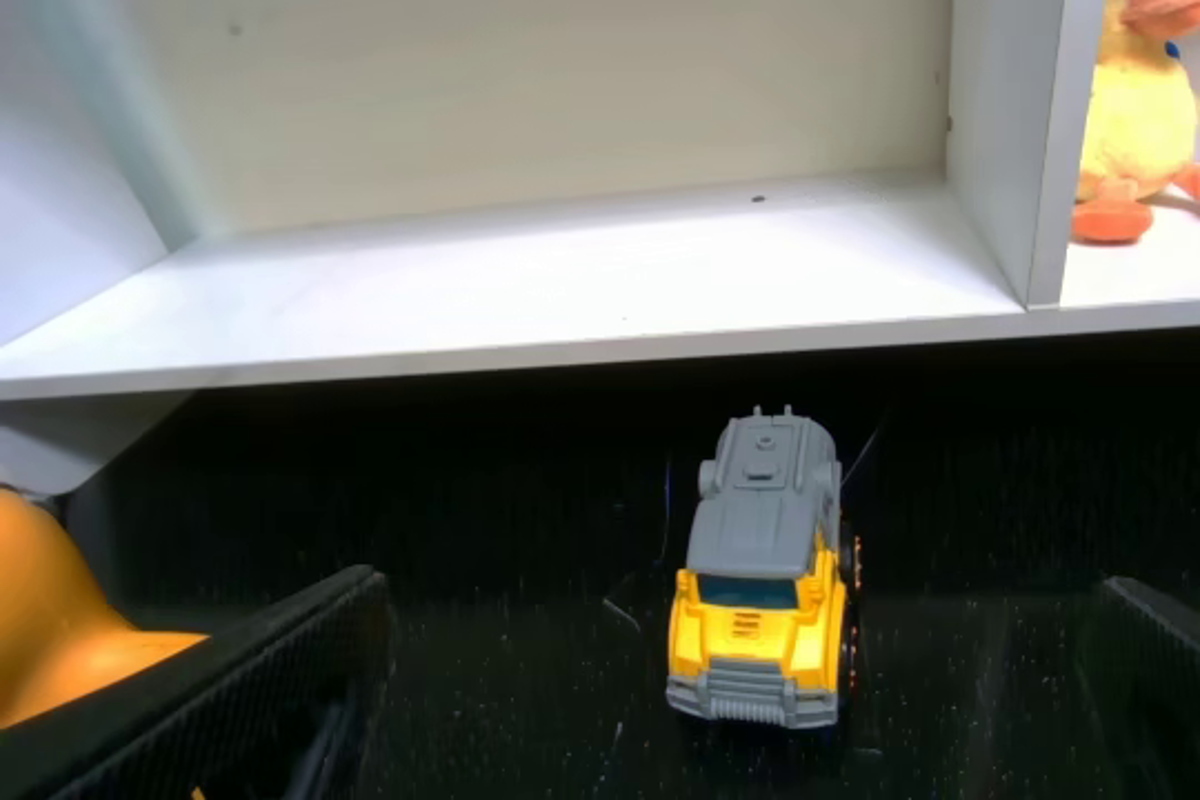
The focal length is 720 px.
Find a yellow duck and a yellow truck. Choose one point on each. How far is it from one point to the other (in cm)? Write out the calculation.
Yellow duck: pixel (1147, 112), depth ~ 32.5 cm
Yellow truck: pixel (767, 581), depth ~ 22.6 cm
Offset in the image plane ~ 26.3 cm
Depth offset = 32.5 - 22.6 = 9.9 cm
Distance = sqrt(offset in the image plane**2 + depth offset**2) = sqrt(26.3**2 + 9.9**2) = 28.1 cm
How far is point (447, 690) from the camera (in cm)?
28.2
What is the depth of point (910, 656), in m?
0.271
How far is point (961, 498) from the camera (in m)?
0.339
